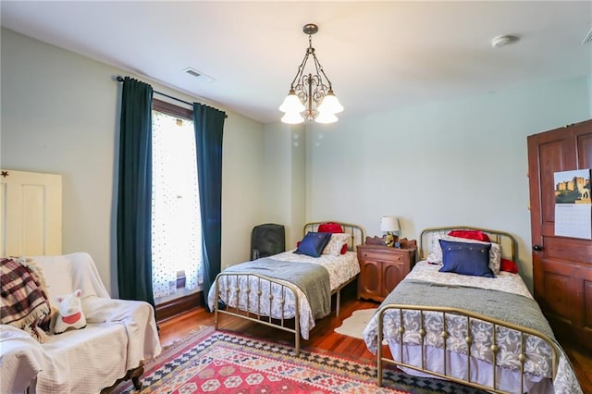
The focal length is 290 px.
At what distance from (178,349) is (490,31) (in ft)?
12.2

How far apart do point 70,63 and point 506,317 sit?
12.8 feet

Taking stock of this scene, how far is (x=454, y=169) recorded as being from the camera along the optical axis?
379 cm

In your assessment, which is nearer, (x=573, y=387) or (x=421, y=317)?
(x=573, y=387)

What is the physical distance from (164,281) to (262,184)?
2.12 meters

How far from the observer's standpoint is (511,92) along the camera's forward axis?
3.45 m

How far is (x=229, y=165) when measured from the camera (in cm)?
416

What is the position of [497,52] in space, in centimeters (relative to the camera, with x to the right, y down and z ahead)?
(177, -127, 256)

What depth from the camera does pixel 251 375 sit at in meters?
2.25

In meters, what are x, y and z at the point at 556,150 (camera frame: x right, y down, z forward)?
(2.46, -0.44, 2.75)

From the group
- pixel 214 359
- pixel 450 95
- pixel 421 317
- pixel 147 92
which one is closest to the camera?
pixel 421 317

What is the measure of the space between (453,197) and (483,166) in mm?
507

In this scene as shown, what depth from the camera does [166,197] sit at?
130 inches

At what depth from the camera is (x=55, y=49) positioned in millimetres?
2453

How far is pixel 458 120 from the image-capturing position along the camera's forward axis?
377 centimetres

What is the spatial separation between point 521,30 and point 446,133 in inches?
66.9

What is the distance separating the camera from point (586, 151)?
2.51 m

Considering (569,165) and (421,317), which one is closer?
(421,317)

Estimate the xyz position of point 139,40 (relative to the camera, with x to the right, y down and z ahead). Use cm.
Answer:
(-127, -127, 237)

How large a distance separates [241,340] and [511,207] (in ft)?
11.1

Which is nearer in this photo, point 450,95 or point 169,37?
point 169,37

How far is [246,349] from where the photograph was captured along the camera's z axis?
8.66 feet

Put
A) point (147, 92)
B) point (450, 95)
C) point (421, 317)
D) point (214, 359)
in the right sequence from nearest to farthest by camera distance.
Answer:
point (421, 317) < point (214, 359) < point (147, 92) < point (450, 95)
